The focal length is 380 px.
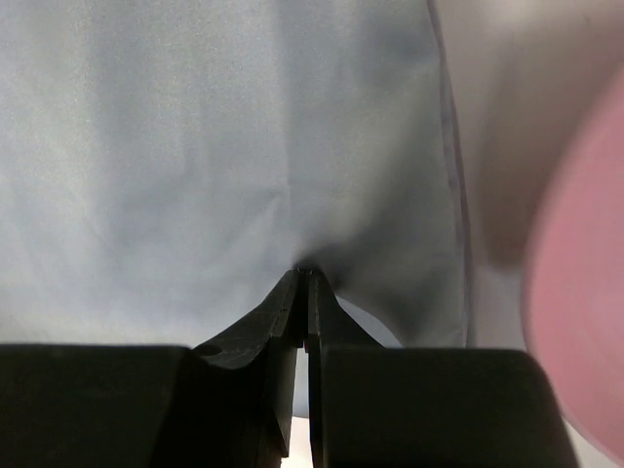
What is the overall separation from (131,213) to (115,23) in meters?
0.069

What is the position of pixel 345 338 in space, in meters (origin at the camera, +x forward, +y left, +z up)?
(0.083, -0.005, -0.023)

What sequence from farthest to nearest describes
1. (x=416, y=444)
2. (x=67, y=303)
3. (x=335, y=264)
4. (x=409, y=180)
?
(x=67, y=303) > (x=335, y=264) > (x=409, y=180) > (x=416, y=444)

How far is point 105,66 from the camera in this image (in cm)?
11.4

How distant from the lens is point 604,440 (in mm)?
113

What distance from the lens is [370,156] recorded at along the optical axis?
0.103 metres

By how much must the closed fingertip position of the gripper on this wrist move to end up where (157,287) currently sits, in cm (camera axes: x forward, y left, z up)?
(3.2, 7.2, -0.7)

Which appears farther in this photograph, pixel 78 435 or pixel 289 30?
pixel 289 30

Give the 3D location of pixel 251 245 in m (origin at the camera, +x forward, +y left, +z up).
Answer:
(0.138, 0.025, -0.005)

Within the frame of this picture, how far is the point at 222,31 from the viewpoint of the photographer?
0.097 m

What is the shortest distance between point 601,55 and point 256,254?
0.112 metres

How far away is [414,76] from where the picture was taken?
9.0 cm

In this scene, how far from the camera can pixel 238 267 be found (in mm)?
148

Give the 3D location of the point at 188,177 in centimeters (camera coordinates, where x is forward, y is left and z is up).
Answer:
(12.8, 4.4, 1.8)

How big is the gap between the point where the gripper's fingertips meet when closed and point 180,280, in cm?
5.9

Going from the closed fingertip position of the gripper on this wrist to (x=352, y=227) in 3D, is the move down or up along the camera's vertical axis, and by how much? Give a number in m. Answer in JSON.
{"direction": "up", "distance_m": 0.020}

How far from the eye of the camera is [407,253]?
0.382 feet

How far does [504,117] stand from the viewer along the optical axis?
9.3cm

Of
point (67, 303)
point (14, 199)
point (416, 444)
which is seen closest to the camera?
point (416, 444)

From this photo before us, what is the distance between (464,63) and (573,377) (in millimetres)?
95

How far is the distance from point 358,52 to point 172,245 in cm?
10.6

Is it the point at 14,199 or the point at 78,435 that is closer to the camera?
the point at 78,435

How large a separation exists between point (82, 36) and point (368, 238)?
0.104 metres

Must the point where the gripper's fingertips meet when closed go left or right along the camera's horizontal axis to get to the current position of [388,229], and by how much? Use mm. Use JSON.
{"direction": "right", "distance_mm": 26}

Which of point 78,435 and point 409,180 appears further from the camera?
point 409,180

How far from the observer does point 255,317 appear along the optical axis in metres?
0.097

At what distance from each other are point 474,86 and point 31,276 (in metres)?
0.241
